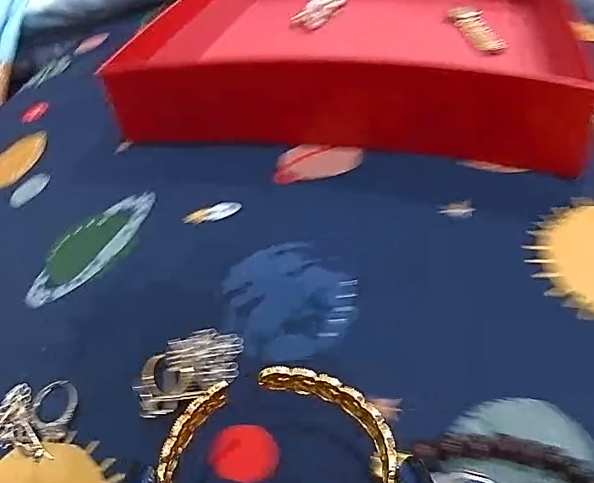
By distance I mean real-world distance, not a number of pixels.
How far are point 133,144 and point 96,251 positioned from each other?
0.08 meters

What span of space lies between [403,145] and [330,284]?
8.5 cm

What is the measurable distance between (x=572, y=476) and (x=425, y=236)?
108 mm

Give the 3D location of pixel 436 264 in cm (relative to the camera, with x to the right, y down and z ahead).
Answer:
(5.3, 0.8, 19.4)

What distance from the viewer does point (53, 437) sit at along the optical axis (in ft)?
0.53

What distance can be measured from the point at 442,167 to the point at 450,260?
2.21 inches

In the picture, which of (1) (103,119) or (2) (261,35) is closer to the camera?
(1) (103,119)

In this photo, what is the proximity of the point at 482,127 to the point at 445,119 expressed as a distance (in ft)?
0.06

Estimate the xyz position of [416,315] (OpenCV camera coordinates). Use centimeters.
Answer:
(4.2, 2.5, 18.0)

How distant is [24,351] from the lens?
0.19 m

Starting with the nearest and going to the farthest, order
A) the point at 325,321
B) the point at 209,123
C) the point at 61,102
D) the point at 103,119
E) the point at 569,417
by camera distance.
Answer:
the point at 569,417
the point at 325,321
the point at 209,123
the point at 103,119
the point at 61,102

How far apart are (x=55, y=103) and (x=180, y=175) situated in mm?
173

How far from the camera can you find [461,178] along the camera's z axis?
0.739 ft

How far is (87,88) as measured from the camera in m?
0.36

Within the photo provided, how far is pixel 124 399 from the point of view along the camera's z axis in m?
0.17

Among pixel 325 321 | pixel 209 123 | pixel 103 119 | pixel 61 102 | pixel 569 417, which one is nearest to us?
pixel 569 417

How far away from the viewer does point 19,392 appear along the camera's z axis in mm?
177

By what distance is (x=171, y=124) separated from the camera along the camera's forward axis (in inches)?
10.44

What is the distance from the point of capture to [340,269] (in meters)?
0.20

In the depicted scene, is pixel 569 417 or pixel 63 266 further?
pixel 63 266

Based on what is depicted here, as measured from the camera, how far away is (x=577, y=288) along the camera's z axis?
0.18 m

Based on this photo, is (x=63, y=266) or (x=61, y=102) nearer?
(x=63, y=266)

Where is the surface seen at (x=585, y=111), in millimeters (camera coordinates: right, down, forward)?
(120, -60, 192)
